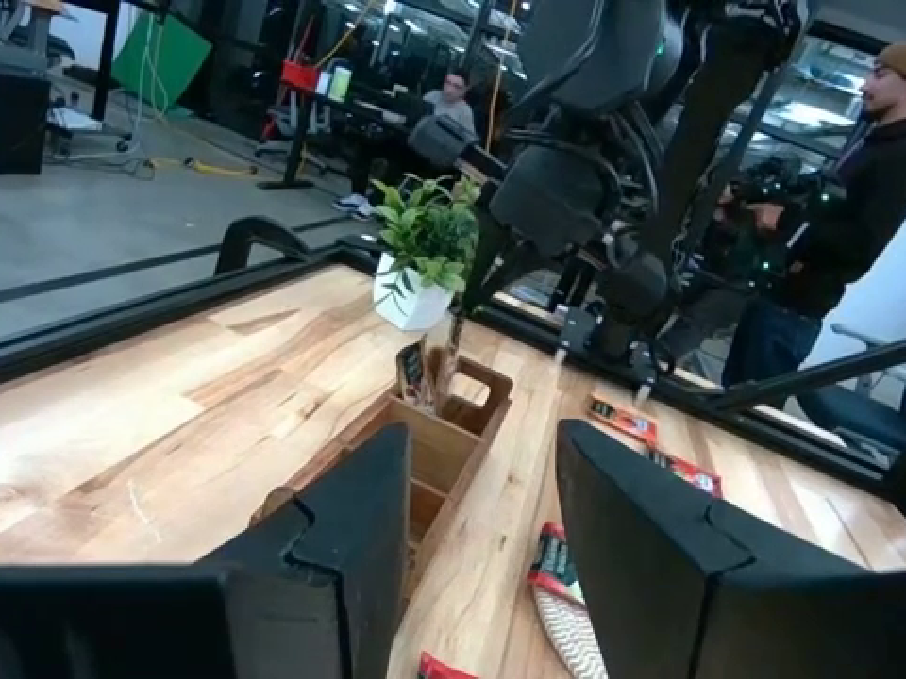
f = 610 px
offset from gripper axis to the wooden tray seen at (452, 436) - 0.2 centimeters to the right, then 13.6 centimeters down
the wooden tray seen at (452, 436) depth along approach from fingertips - 26.0 centimeters
